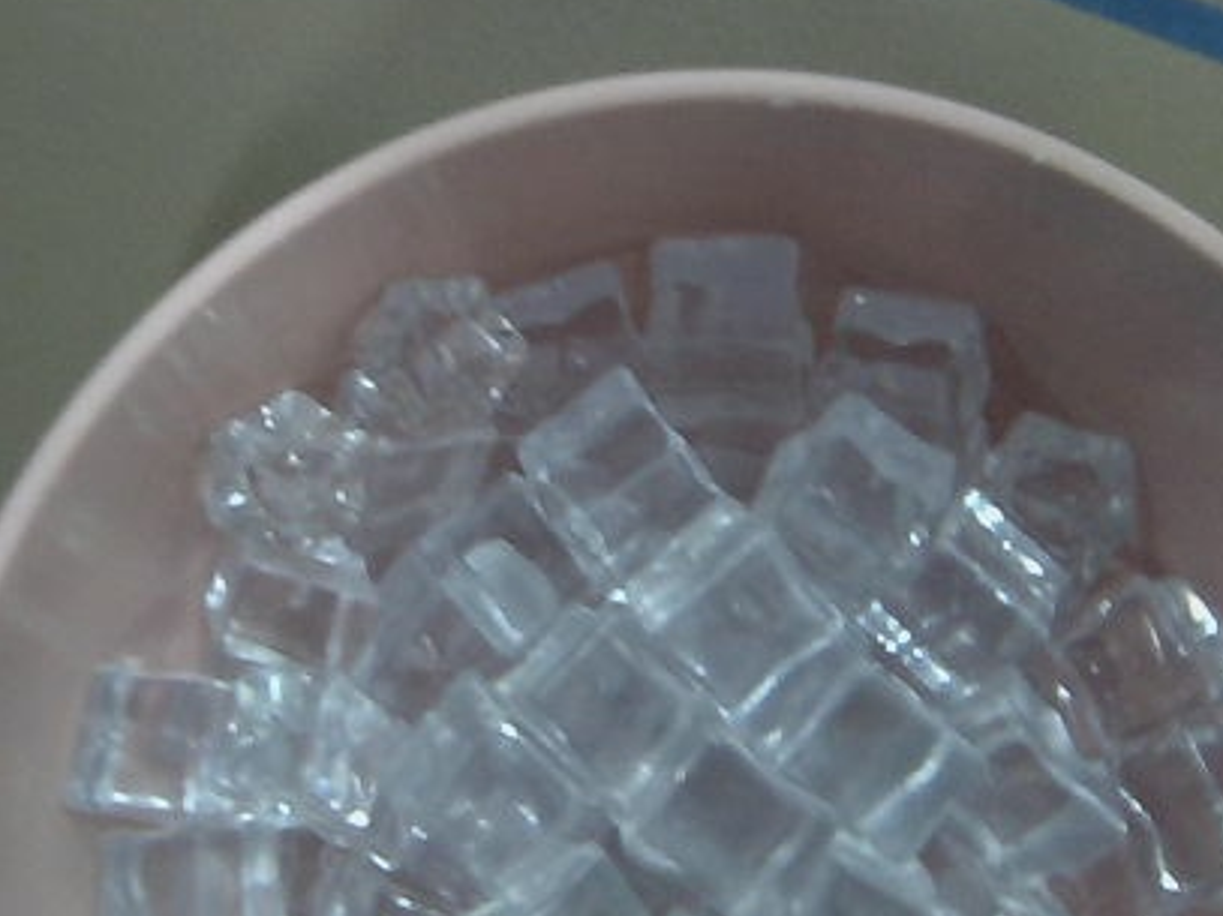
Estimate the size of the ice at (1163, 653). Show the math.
Physical size ≈ 2.3 cm
Endpoints: (1089, 694), (1221, 622)
Apparent size = sqrt((1221 - 1089)^2 + (694 - 622)^2) = 150 px
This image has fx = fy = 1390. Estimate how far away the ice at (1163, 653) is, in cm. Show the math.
Distance = focal length * physical size / apparent size = 1390 * 2.3 / 150 = 21.3 cm
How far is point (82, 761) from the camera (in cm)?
20.2
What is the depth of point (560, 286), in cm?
22.5
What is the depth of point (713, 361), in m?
0.218
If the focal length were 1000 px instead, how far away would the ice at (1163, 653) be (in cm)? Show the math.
Distance = focal length * physical size / apparent size = 1000 * 2.3 / 150 = 15.3 cm
